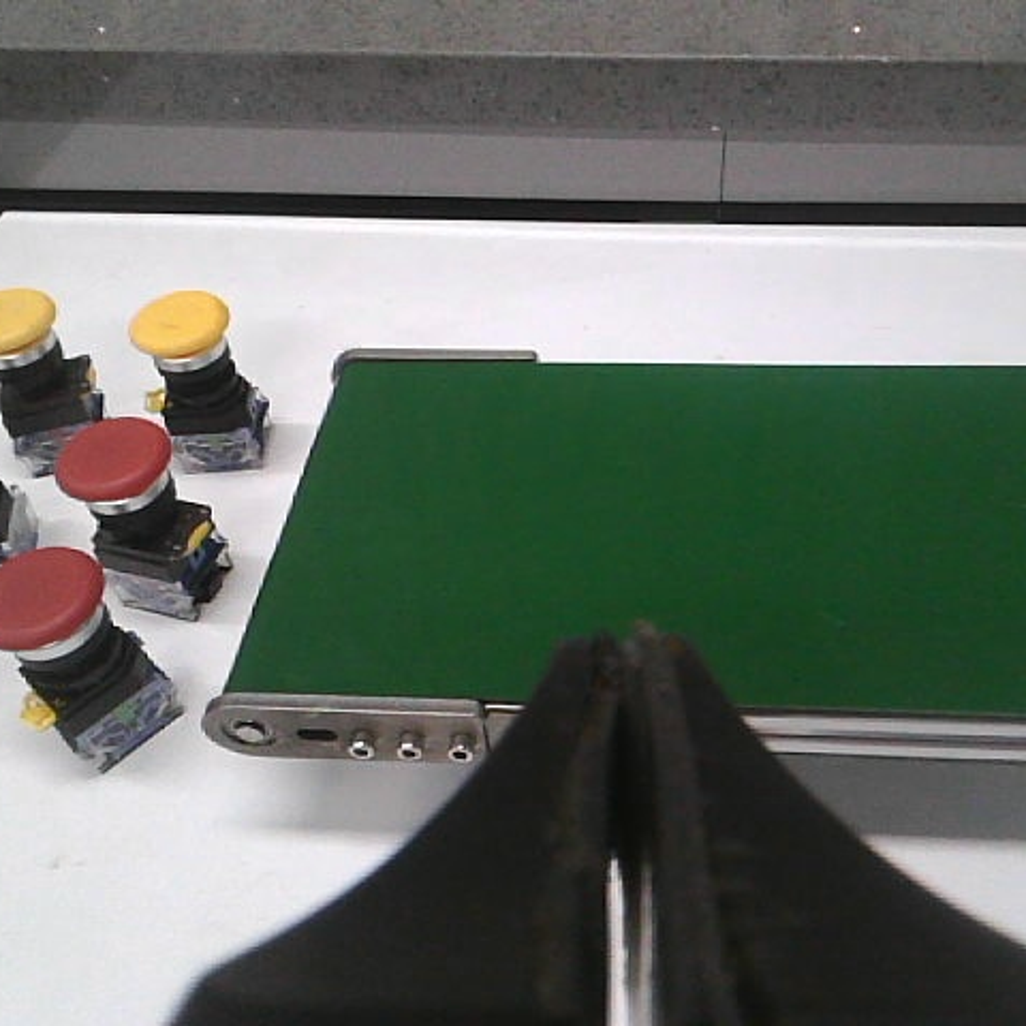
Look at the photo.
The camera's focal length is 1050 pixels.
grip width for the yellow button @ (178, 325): 3.7 cm
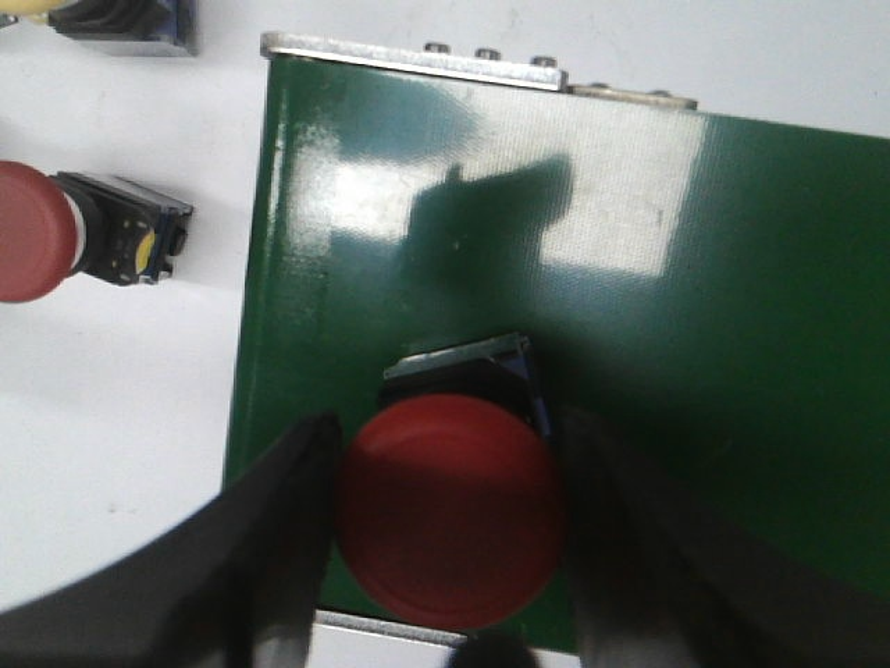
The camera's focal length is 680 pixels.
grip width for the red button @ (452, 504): 3.8 cm
